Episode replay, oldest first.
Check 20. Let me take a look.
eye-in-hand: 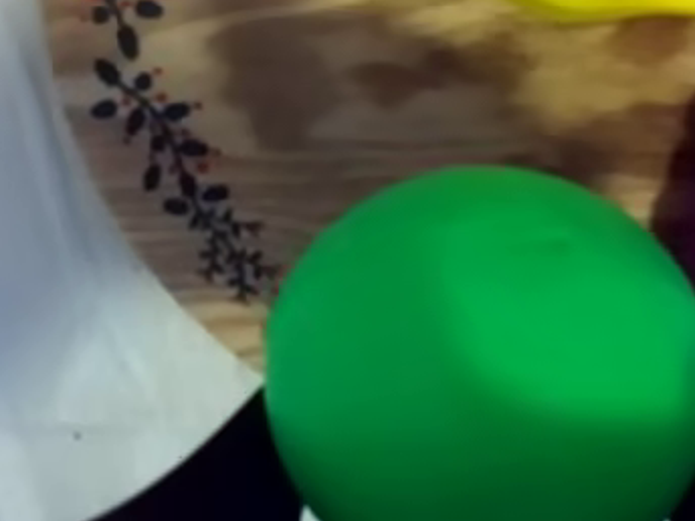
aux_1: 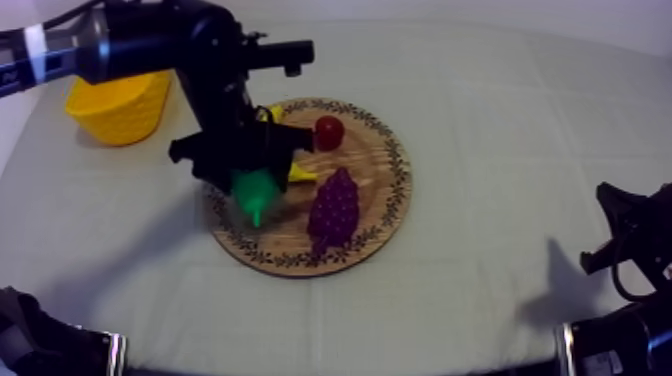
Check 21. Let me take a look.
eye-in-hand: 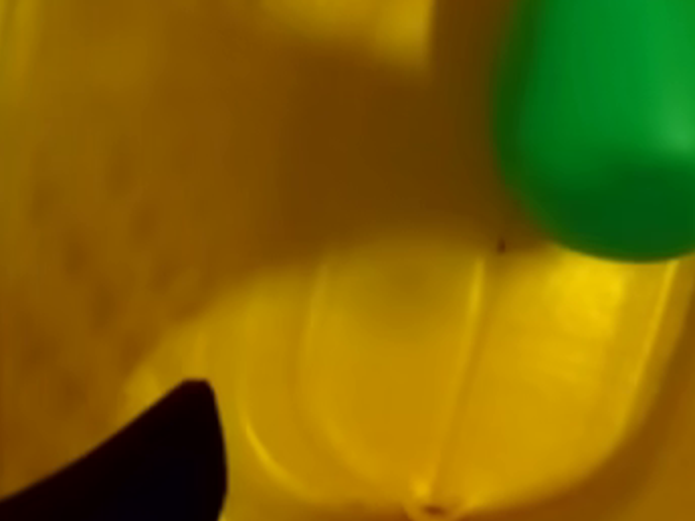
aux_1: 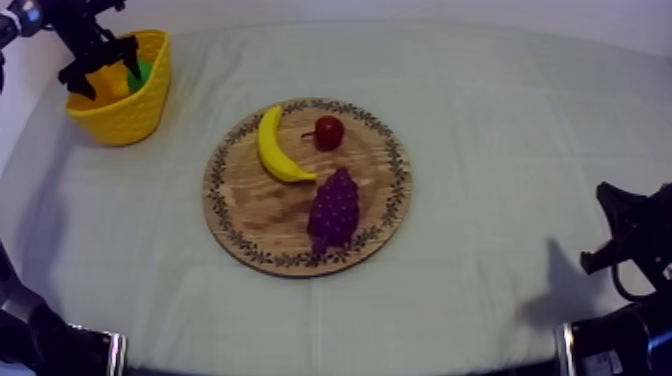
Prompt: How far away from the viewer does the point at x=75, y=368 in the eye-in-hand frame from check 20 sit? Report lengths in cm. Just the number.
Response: 26.7

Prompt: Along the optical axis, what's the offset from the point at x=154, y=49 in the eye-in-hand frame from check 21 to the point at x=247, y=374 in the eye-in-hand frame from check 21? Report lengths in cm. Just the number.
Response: 6.8

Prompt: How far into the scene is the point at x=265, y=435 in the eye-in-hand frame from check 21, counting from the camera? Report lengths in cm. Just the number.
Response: 21.3

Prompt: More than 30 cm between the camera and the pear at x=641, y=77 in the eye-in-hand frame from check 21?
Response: No

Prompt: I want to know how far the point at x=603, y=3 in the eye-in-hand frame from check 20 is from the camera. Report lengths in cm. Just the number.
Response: 18.2

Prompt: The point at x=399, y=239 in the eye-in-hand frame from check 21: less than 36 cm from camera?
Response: Yes

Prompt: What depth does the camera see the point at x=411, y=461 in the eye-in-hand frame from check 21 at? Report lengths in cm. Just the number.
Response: 22.0

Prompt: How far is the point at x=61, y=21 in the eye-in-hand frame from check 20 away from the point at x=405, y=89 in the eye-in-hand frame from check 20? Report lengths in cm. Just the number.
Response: 10.4

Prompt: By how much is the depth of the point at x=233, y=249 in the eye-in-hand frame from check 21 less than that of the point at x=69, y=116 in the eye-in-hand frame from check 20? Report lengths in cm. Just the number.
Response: 3.4

